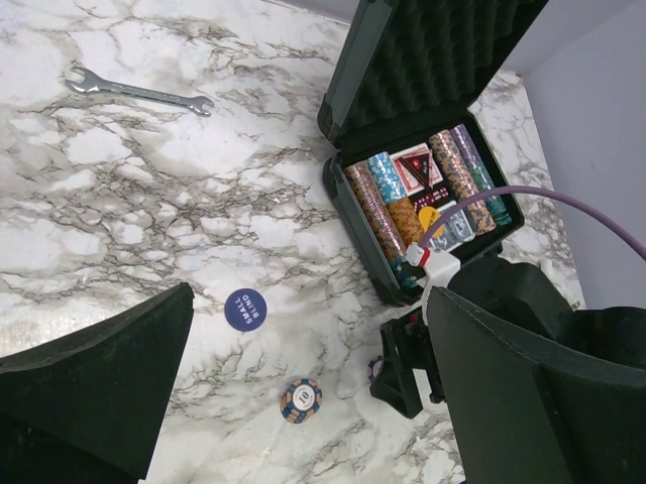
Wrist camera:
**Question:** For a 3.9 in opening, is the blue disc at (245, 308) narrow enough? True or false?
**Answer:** True.

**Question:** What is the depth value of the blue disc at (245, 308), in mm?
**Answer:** Its depth is about 441 mm.

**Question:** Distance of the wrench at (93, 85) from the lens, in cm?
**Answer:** Roughly 42.0 cm from the viewpoint.

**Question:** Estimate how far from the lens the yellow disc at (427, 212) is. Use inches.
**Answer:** Its depth is about 22.9 in.

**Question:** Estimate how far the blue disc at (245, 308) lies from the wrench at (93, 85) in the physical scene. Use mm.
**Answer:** Just about 291 mm.

